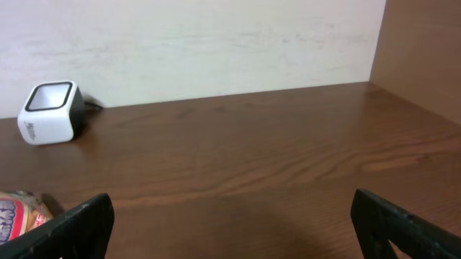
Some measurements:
<question>Give the along-axis distance from the fingertip plane to the snack bag at column 24, row 213. Measure in cm. No need to be exact.</question>
<answer>11 cm</answer>
<question>In order to align with the snack bag at column 24, row 213, should the arm translate left or right?</question>
<answer>left</answer>
